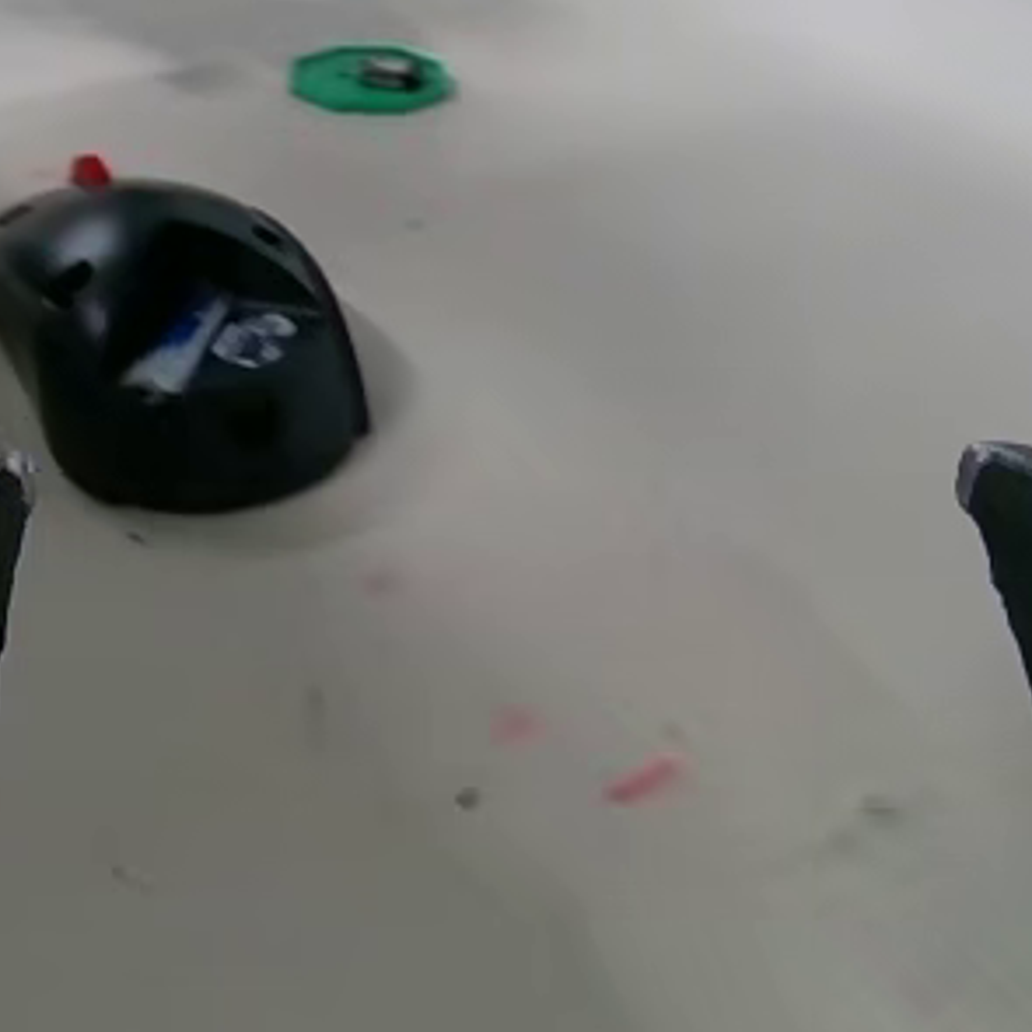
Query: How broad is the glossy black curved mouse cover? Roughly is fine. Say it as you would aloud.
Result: six centimetres
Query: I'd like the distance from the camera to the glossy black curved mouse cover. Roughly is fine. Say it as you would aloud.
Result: twenty-five centimetres
